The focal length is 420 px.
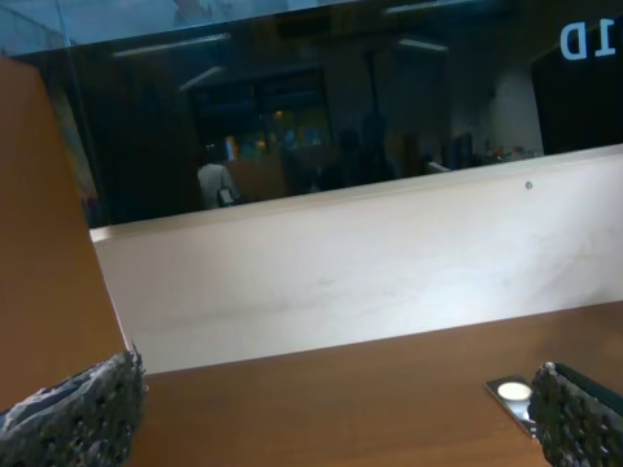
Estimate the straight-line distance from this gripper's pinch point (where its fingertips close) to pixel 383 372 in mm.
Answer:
844

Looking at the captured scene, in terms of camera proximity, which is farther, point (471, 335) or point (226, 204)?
point (226, 204)

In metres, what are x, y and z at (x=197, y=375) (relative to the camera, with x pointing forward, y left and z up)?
(1.038, 0.271, -0.343)

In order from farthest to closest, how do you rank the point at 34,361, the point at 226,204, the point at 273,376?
the point at 226,204
the point at 273,376
the point at 34,361

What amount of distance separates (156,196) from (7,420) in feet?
3.48

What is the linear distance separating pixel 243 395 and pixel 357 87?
0.75 meters

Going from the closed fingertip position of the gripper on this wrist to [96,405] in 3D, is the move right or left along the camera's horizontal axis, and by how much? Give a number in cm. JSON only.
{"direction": "left", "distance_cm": 4.7}

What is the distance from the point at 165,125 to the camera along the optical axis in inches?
41.18

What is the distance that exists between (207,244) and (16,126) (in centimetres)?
44.2

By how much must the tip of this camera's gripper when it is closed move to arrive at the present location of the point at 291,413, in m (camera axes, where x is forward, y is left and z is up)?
(0.708, 0.044, -0.308)

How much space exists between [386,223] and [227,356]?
51.5cm

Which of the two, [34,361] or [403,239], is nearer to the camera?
[34,361]

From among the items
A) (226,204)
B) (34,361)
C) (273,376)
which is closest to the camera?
(34,361)

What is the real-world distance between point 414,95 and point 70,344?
0.94 m

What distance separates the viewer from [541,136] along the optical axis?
39.32 inches

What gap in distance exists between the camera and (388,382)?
33.26 inches

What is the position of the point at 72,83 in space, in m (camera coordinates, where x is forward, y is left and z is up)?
(1.046, 0.566, 0.357)

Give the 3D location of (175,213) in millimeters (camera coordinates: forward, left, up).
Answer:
(1071, 332, 49)

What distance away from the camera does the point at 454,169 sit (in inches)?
40.16

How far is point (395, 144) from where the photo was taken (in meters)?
1.02

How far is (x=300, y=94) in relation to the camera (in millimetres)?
1019

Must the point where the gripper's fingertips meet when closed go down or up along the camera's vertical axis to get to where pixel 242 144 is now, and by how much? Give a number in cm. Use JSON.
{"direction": "up", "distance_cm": 25.0}

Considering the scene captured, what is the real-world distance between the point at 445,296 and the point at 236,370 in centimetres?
54.2

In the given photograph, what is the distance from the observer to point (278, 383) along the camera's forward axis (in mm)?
927

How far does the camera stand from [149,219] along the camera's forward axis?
106.9 centimetres

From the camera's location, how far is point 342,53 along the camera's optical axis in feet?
3.29
